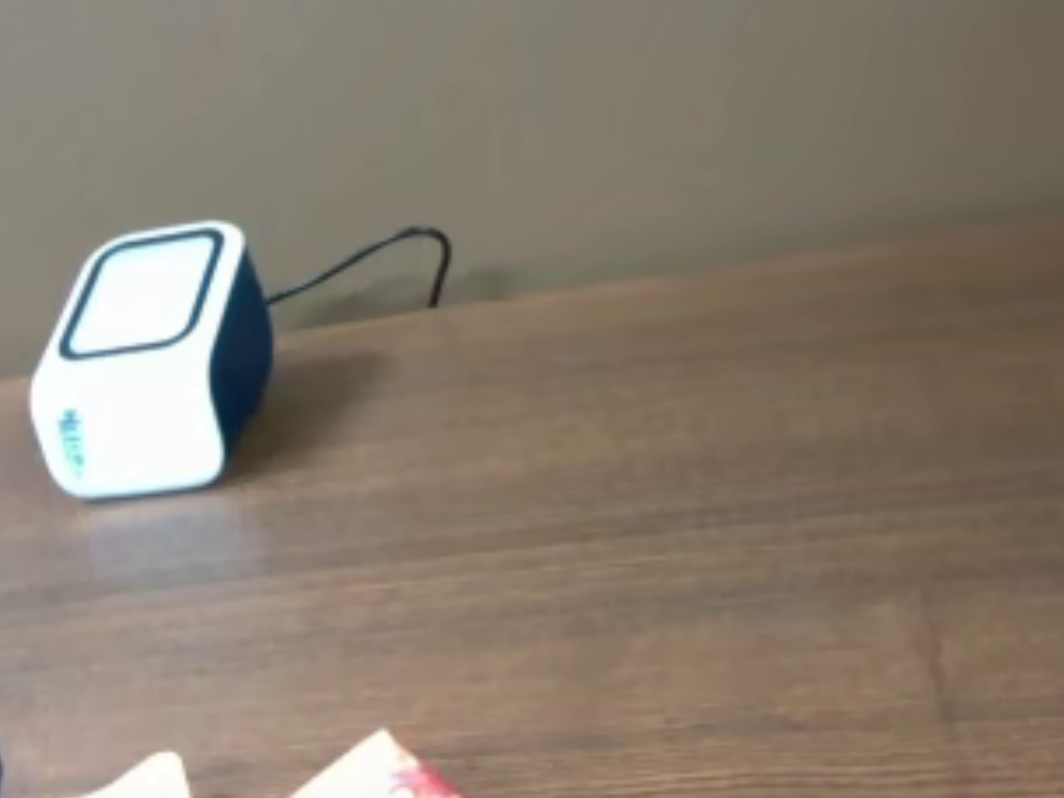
Question: Looking at the white barcode scanner near column 152, row 372, how wide is it? Report lengths in cm. Number only.
Answer: 11.0

